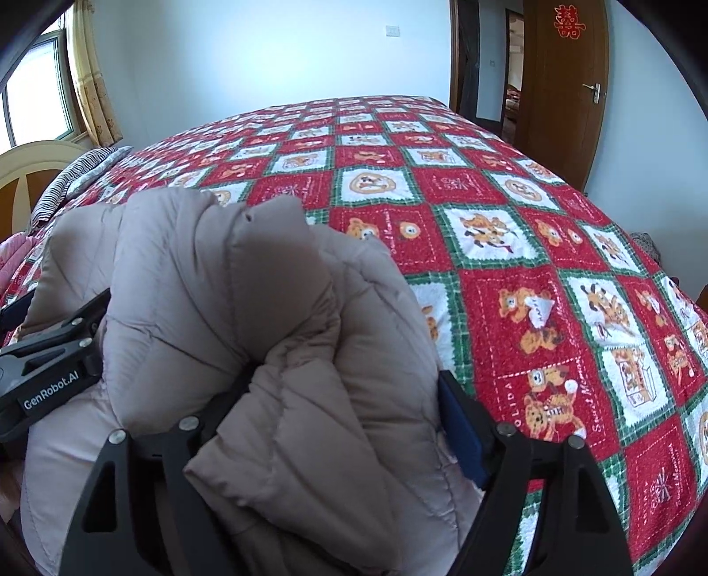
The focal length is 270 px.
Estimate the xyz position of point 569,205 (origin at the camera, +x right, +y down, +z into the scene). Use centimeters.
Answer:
(29.2, -12.7, 24.5)

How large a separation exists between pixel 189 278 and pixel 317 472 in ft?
0.258

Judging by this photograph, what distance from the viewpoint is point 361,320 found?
0.346 ft

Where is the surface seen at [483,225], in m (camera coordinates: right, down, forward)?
(0.121, -0.068, 0.209)

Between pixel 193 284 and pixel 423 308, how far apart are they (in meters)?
0.123

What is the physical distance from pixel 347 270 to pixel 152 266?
0.274 ft

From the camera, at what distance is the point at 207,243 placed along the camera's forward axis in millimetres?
90

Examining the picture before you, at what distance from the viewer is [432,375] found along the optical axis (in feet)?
0.332

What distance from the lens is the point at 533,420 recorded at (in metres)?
0.103

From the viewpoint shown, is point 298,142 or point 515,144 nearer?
point 298,142

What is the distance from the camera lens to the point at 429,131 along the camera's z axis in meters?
0.418

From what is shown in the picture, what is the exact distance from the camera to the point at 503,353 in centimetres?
13.0

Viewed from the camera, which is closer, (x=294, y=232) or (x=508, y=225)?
(x=294, y=232)

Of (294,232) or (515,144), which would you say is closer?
(294,232)

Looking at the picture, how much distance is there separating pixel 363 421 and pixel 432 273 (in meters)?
0.119

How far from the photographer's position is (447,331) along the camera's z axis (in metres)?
0.143

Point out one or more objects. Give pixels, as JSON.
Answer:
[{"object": "brown wooden door", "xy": [562, 84]}, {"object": "red paper ornament", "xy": [566, 22]}]

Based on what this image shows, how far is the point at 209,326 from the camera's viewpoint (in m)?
0.090
